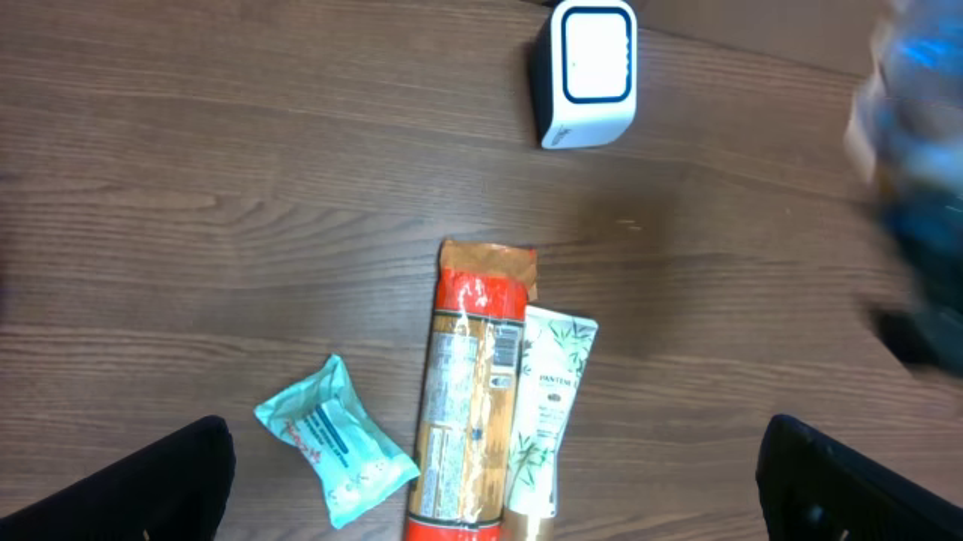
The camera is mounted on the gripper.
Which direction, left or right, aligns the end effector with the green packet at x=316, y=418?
left
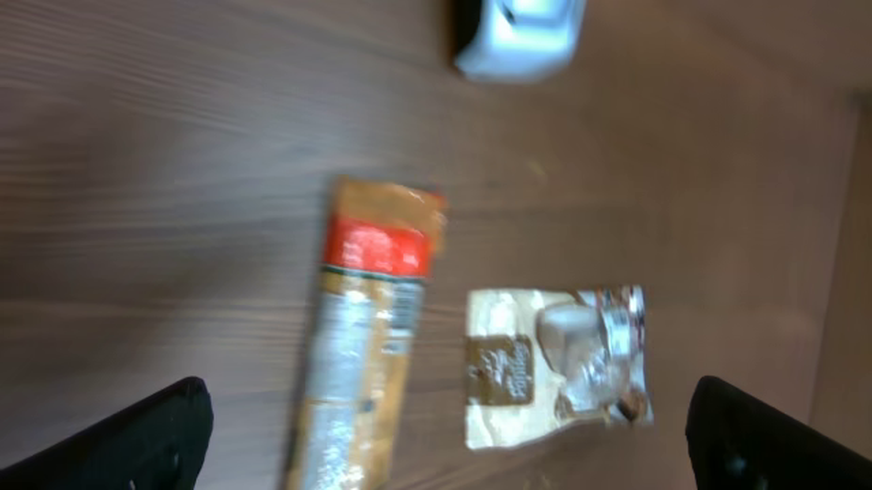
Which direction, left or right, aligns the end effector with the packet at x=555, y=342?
right
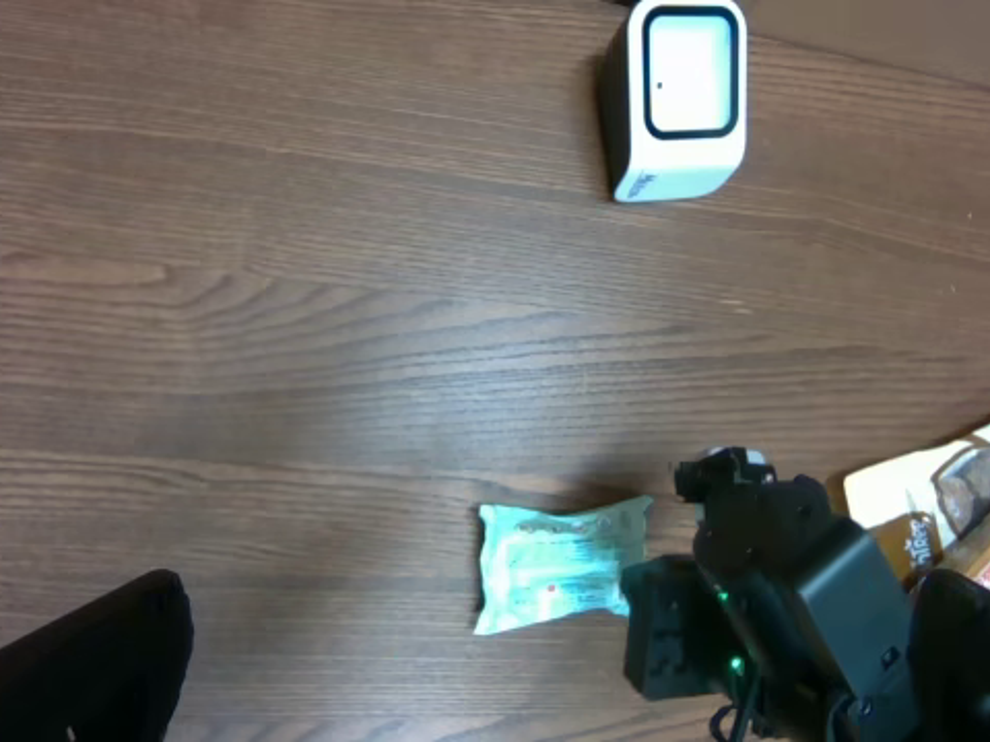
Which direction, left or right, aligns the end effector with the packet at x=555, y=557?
right
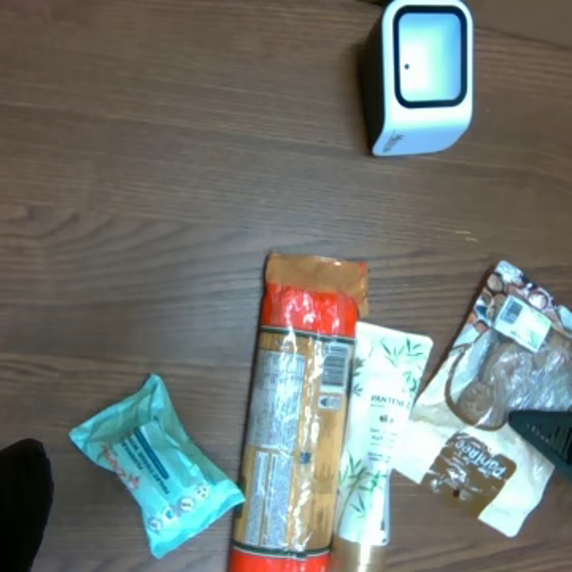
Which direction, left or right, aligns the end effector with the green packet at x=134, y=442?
left
